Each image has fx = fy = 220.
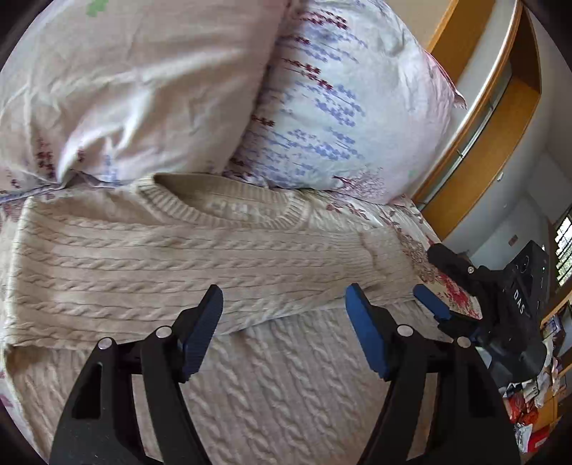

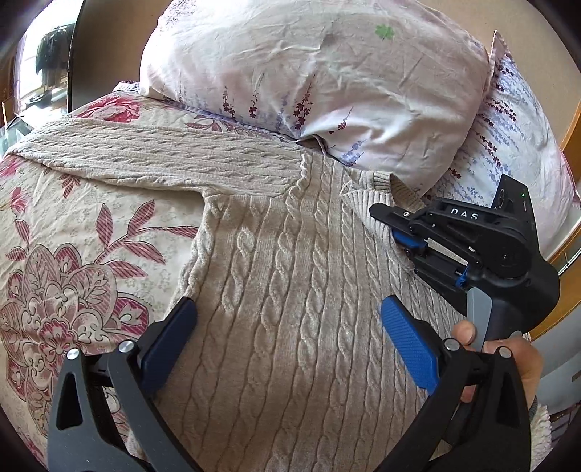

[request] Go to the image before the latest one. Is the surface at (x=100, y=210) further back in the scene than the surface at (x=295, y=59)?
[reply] No
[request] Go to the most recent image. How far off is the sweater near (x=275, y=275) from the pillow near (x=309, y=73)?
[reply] Somewhere around 8.9 in.
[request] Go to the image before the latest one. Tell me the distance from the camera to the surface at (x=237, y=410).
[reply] About 4.2 in from the camera.
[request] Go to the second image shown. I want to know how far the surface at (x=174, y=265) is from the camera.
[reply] Somewhere near 5.0 in.
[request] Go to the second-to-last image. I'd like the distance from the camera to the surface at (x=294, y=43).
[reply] Somewhere near 7.8 in.
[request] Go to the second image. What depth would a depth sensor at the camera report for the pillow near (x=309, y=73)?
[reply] Approximately 8.1 in.
